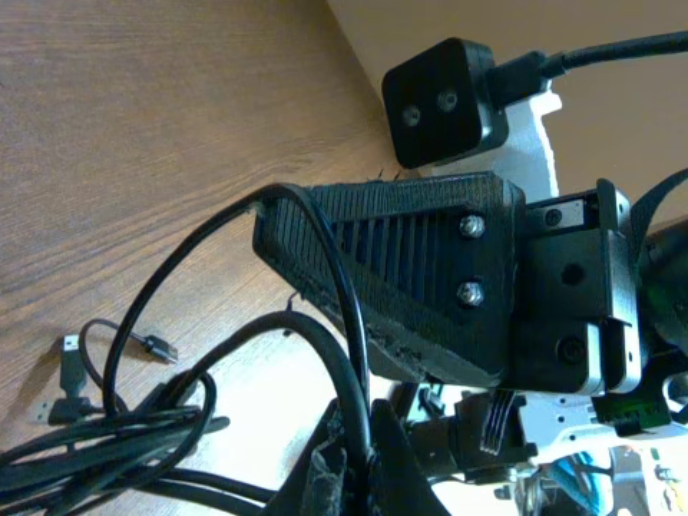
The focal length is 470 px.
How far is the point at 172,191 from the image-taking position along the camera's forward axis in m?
0.43

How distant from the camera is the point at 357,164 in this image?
0.76 m

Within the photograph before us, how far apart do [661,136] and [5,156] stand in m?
0.93

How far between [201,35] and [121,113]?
187 mm

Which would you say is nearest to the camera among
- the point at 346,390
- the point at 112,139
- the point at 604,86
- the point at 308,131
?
the point at 346,390

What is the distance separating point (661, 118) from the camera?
78.0 cm

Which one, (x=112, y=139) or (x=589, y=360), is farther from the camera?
(x=112, y=139)

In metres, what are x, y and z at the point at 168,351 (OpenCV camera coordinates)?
(-0.137, 0.073, 0.370)

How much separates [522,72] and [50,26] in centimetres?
40.1

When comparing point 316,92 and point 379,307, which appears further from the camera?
point 316,92

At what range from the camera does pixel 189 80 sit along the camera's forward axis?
505 millimetres

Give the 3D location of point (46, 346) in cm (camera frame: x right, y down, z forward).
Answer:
(-19.0, 5.6, 30.6)

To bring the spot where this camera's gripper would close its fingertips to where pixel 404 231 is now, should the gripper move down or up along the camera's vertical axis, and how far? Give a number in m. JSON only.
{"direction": "up", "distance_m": 0.041}

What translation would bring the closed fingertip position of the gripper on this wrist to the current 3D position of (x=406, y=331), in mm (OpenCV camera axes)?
(13, -14, 29)

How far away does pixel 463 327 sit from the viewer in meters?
0.13

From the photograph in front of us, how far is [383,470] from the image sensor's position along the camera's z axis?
65mm

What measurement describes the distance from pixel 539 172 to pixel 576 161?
2.616 ft

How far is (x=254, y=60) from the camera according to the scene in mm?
619

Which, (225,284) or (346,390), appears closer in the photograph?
(346,390)

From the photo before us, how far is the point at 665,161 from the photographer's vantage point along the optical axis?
2.637ft

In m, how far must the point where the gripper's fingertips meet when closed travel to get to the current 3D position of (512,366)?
0.06

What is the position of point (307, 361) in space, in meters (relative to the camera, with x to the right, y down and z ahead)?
(-0.038, 0.110, 0.498)

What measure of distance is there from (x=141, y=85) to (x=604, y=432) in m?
0.54

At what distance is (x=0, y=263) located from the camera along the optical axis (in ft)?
0.99

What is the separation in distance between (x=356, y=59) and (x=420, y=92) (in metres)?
0.82

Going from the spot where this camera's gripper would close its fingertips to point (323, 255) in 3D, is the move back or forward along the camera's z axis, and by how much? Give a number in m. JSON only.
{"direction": "forward", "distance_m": 0.018}

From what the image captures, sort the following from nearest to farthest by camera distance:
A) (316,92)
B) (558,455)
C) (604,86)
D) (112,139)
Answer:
(112,139) < (558,455) < (316,92) < (604,86)
